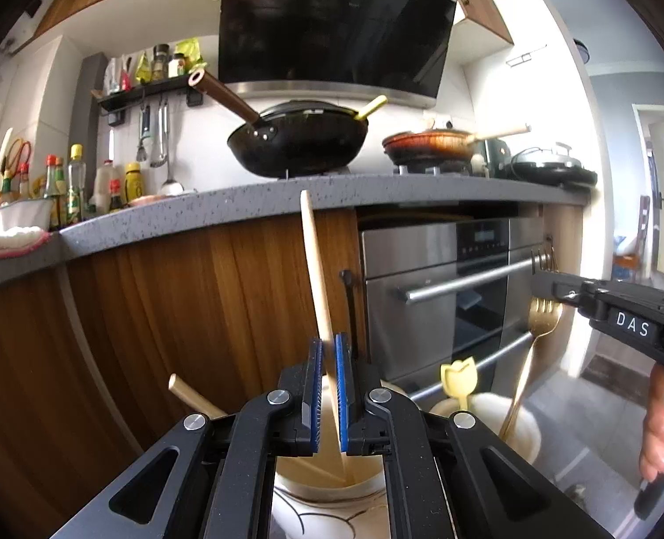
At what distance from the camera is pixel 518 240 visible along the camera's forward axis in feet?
1.82

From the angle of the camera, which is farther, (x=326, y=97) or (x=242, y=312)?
(x=326, y=97)

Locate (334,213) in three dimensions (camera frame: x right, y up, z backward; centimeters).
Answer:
(0.4, 8.2, -38.9)

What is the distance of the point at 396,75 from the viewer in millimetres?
856

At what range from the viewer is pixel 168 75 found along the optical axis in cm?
58.7

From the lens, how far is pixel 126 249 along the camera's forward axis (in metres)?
0.29

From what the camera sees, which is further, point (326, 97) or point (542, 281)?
point (326, 97)

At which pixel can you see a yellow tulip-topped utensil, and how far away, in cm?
[459,376], 15.3 cm

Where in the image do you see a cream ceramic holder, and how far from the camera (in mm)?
(330,493), 78 mm

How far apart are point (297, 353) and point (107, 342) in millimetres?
311

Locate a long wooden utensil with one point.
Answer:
(315, 273)

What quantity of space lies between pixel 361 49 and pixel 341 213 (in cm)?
81.1

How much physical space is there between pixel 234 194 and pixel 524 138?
126.0cm

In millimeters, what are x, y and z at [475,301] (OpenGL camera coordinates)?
(312, -68, -528)

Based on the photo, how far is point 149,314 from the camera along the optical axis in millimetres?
319

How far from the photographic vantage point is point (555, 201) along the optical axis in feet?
1.89

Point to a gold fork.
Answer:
(537, 330)

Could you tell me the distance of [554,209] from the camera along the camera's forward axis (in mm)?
616

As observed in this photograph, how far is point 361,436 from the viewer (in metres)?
0.07

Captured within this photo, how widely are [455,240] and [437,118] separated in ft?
3.00
